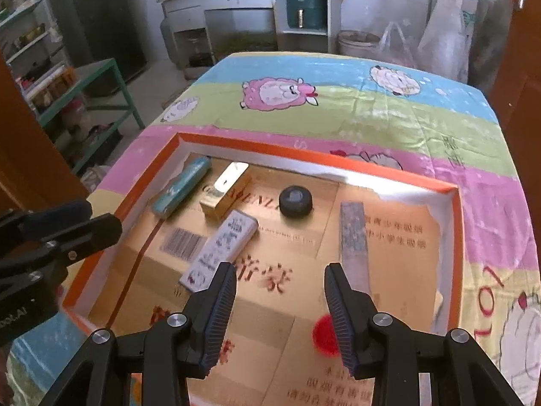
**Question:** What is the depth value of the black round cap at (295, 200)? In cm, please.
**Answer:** Approx. 22.8 cm

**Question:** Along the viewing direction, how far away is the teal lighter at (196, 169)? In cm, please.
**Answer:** Approx. 26.4 cm

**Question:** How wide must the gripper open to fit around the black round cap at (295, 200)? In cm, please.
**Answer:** Approx. 2.9 cm

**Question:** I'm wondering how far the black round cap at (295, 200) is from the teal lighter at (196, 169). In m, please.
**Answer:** Approx. 0.112 m

